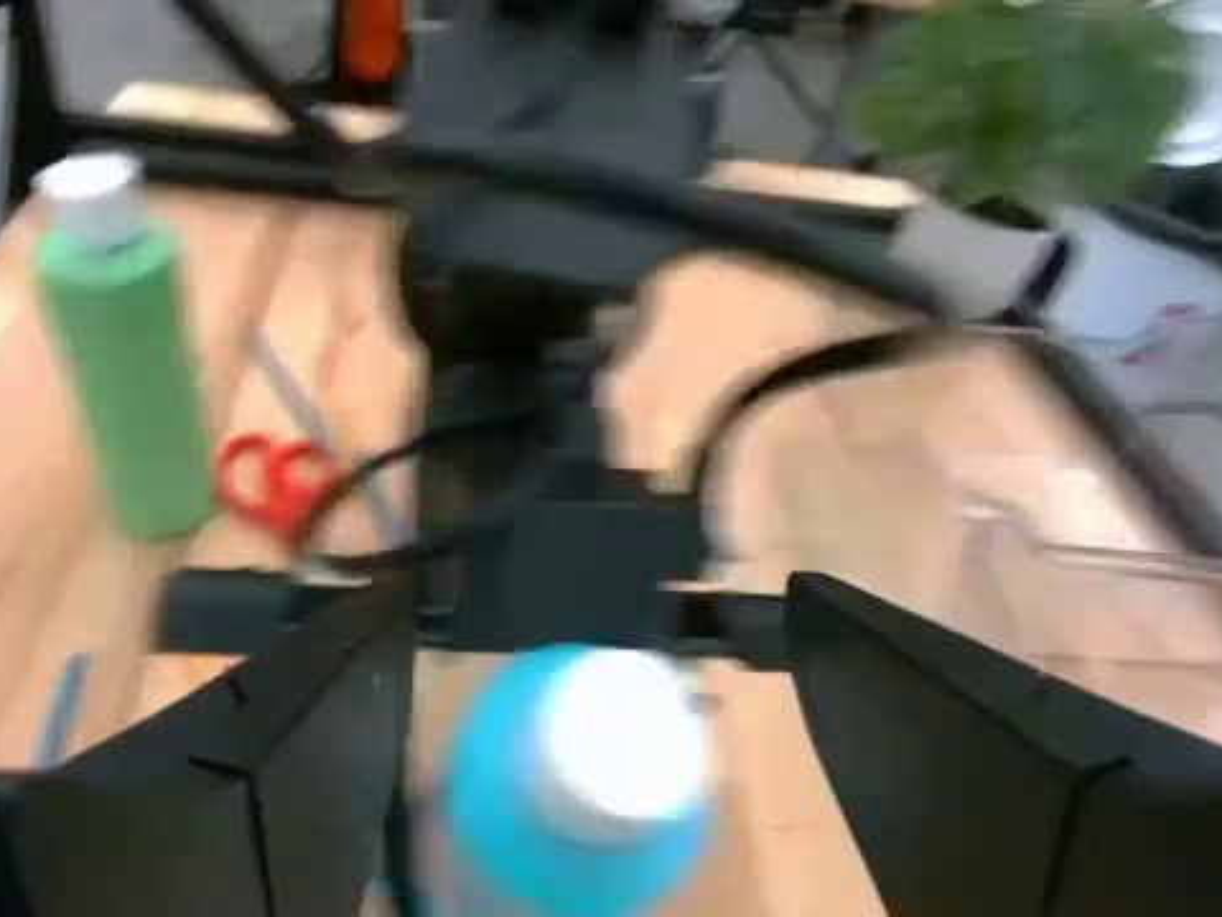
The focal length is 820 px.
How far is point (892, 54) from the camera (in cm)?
53.0
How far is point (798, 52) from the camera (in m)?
3.974
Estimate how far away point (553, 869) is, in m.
0.130
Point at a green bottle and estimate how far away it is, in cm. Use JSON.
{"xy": [110, 255], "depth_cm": 28.6}
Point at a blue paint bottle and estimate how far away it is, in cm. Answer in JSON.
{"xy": [574, 831], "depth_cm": 12.6}
